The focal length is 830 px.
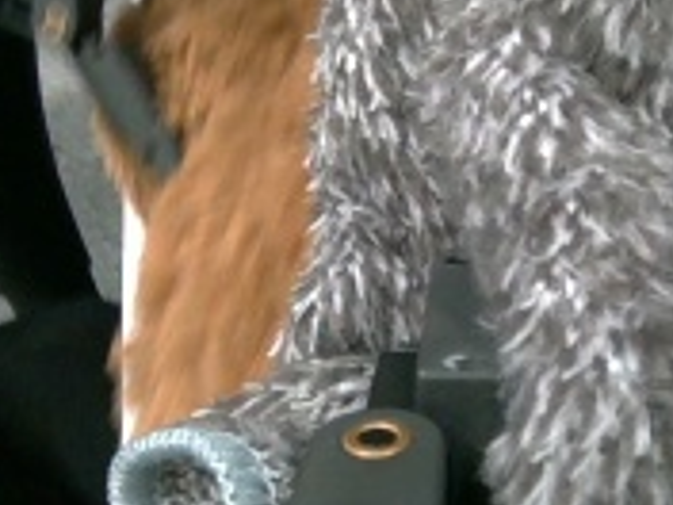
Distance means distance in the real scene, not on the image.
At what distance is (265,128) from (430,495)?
14.7 centimetres

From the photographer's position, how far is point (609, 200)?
0.240 ft

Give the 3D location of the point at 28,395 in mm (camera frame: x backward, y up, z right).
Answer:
(-389, -62, -131)

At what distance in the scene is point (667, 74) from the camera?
0.080 metres

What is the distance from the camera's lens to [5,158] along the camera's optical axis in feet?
1.671

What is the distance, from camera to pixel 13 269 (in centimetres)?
56.7

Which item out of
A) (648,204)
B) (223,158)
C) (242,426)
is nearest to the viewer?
(648,204)

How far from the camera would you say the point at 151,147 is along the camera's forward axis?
209 mm

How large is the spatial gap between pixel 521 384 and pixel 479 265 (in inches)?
0.59

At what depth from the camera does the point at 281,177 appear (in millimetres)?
194

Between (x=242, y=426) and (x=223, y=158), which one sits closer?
(x=242, y=426)

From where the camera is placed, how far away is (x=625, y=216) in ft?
0.238

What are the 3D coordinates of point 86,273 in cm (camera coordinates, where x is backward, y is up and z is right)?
(-60.2, -1.4, -16.6)

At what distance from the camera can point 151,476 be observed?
0.099 meters

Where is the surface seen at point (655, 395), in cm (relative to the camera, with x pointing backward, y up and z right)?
(-6.6, -1.2, 2.7)

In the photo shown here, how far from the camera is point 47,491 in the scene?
1.193 ft

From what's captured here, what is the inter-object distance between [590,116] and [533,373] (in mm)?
26

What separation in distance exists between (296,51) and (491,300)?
14.1cm

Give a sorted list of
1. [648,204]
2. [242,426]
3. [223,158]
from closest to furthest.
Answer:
[648,204]
[242,426]
[223,158]

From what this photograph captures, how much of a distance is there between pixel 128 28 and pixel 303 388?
0.498 ft
